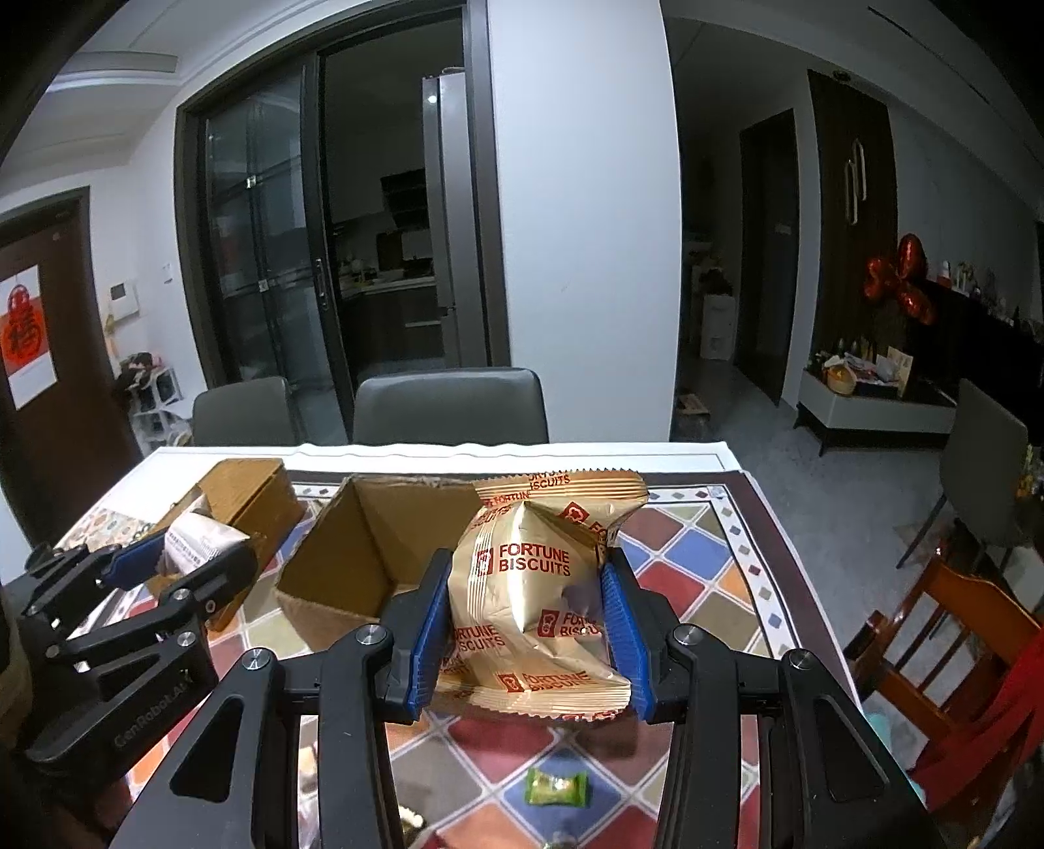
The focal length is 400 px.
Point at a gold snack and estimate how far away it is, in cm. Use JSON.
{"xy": [530, 650], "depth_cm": 8.3}
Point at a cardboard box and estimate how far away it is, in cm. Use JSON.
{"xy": [371, 543], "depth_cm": 37.3}
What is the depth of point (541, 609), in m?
0.085
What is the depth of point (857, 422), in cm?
168.7
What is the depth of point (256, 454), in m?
0.721
